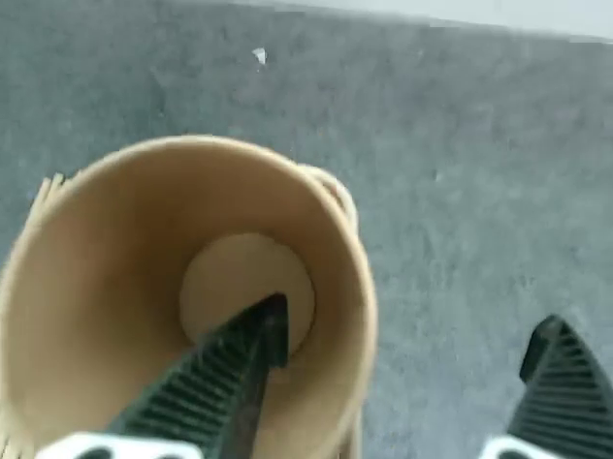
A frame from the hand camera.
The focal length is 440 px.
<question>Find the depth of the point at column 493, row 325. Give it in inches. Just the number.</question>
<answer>10.2</answer>
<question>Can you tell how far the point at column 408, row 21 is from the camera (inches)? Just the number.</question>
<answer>11.6</answer>
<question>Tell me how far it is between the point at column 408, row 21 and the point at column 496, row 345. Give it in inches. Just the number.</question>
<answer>8.5</answer>
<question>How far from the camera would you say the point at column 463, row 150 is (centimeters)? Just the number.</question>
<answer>27.9</answer>
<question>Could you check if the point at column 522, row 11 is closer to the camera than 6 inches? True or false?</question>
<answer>false</answer>
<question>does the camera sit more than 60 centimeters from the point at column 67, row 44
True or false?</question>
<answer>false</answer>
